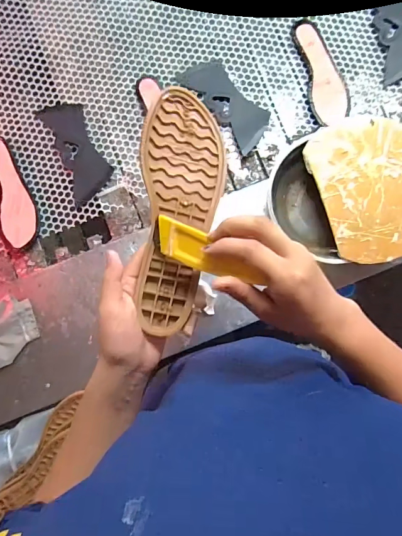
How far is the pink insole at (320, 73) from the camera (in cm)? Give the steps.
Endpoints: (306, 19), (334, 123)
Actual span: about 21.4 cm
Span in pixels = sqrt((334 - 306)^2 + (123 - 19)^2) = 108 px
Focal length: about 350 px
Depth = focal length * actual span / span in pixels = 350 * 21.4 / 108 = 69.4 cm
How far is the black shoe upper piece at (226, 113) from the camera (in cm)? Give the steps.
Endpoints: (188, 68), (256, 145)
Actual span: about 20.6 cm
Span in pixels = sqrt((256 - 188)^2 + (145 - 68)^2) = 103 px
Depth = focal length * actual span / span in pixels = 350 * 20.6 / 103 = 70.0 cm
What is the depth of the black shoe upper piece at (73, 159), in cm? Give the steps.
Endpoints: (56, 104), (95, 195)
Actual span: about 19.9 cm
Span in pixels = sqrt((95 - 56)^2 + (195 - 104)^2) = 99 px
Depth = focal length * actual span / span in pixels = 350 * 19.9 / 99 = 70.4 cm
